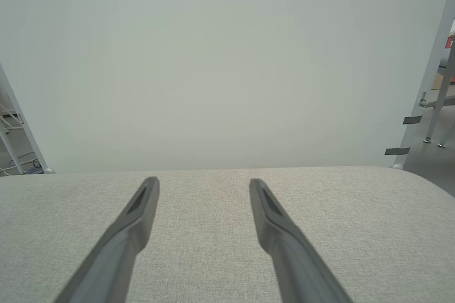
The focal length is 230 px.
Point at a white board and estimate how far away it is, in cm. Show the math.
Location: (162, 84)
Opposite edges: (10, 85), (419, 85)
Size in the image = 419 - 10 = 409 px
True size: about 116.9 cm
Distance from the camera = focal length * true size / size in the image = 230 * 116.9 / 409 = 65.7 cm
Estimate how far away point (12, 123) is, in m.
2.471
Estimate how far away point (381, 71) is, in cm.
53.9
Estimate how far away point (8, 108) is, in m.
2.573
